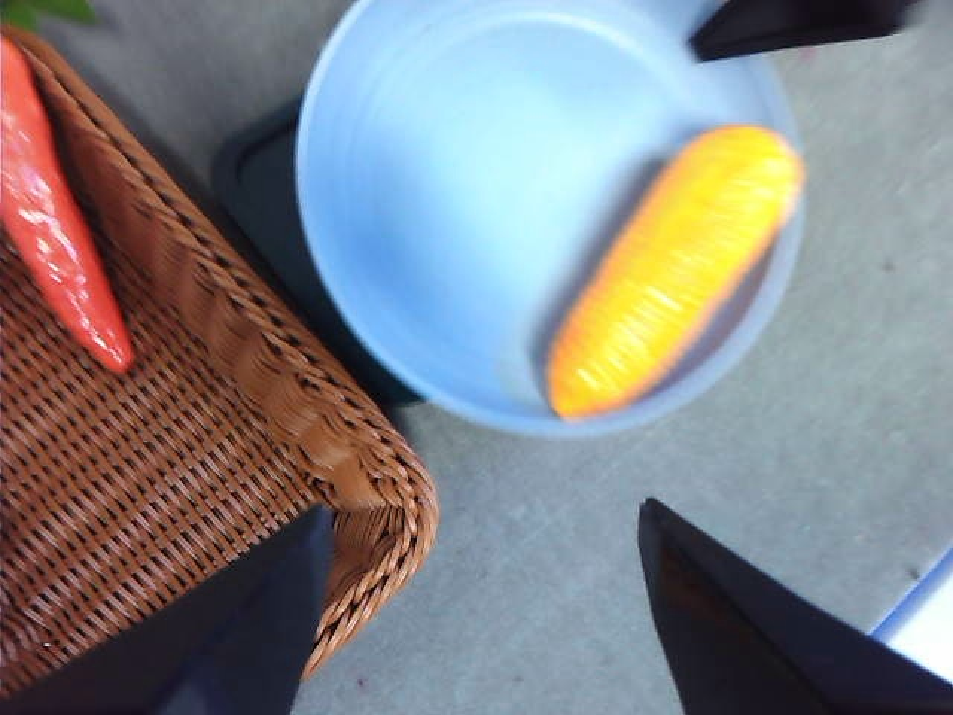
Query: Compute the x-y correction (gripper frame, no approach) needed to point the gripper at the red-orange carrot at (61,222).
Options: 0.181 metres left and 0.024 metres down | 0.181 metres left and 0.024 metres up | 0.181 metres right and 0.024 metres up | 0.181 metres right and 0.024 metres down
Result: 0.181 metres left and 0.024 metres up
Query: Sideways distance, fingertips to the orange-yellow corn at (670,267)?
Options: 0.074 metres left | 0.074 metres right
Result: 0.074 metres right
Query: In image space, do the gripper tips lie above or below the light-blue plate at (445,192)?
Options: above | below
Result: below
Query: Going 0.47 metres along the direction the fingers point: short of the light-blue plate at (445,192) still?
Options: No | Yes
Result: No
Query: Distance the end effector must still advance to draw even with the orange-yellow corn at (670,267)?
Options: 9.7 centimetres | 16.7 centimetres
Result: 16.7 centimetres
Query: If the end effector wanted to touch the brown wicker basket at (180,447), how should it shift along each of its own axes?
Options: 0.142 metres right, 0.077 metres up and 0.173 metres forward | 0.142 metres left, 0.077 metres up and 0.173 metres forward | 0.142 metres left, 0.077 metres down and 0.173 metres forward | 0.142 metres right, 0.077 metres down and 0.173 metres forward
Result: 0.142 metres left, 0.077 metres down and 0.173 metres forward
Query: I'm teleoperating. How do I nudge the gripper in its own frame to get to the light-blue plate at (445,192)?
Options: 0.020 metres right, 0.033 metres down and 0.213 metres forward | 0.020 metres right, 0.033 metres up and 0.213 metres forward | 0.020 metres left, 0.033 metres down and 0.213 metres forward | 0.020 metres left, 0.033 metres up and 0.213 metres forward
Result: 0.020 metres left, 0.033 metres up and 0.213 metres forward
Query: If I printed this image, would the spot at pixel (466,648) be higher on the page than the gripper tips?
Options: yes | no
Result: no
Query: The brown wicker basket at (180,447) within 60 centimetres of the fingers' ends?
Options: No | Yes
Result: Yes
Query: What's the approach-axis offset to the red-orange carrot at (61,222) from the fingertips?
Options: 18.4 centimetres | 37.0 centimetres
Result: 18.4 centimetres
